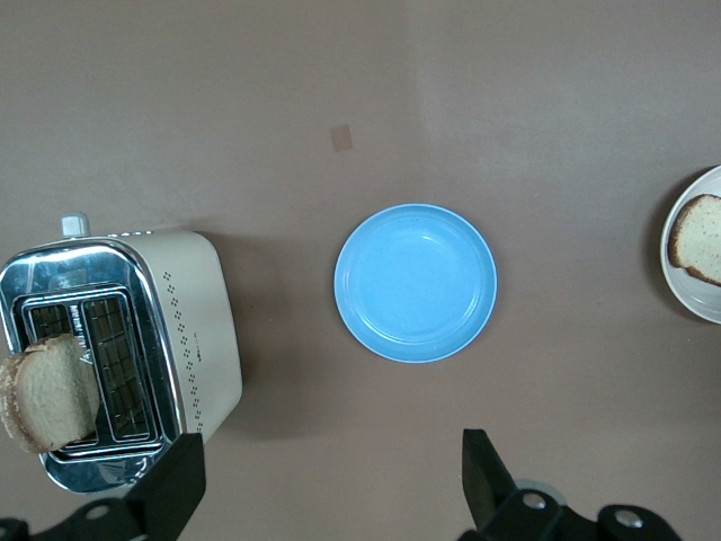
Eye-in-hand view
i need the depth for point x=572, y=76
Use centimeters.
51.4 cm.
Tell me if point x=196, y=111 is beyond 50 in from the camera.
No.
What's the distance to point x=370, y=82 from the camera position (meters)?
0.529 m.
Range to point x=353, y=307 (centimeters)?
55.5 cm.
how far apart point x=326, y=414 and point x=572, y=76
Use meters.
0.527 m.
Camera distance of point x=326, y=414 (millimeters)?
594 mm.
